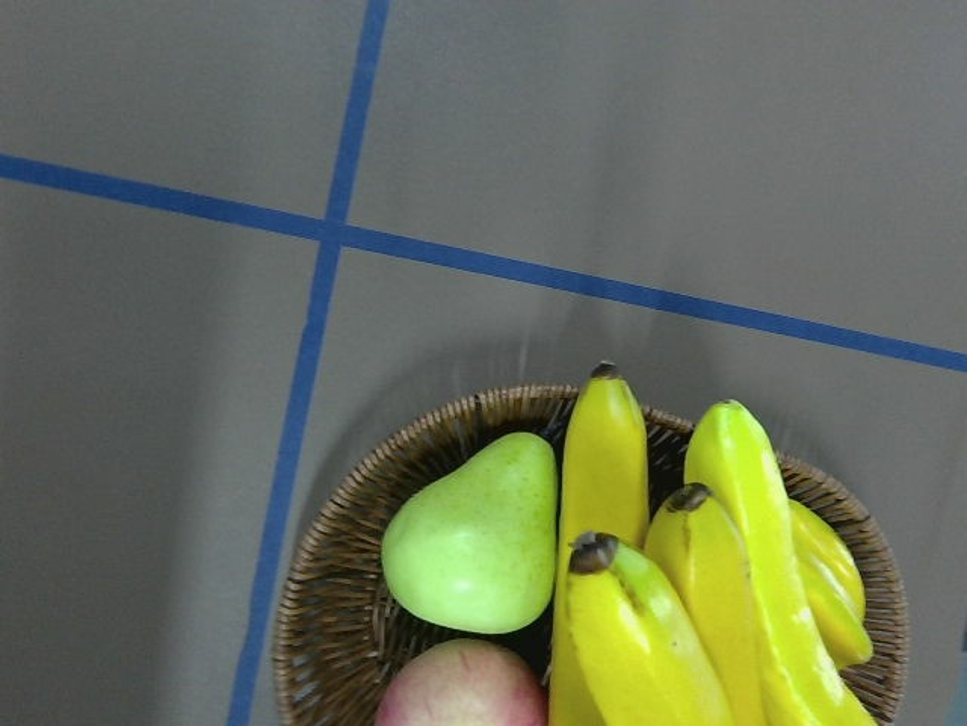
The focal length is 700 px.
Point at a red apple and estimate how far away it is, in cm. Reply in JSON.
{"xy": [469, 681], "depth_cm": 29.2}
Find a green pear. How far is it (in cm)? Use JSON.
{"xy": [472, 543], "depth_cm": 28.0}
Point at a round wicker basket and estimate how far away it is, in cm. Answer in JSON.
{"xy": [343, 636], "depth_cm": 33.1}
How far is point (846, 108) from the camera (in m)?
0.374
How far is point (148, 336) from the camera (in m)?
0.319
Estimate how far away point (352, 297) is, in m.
0.334
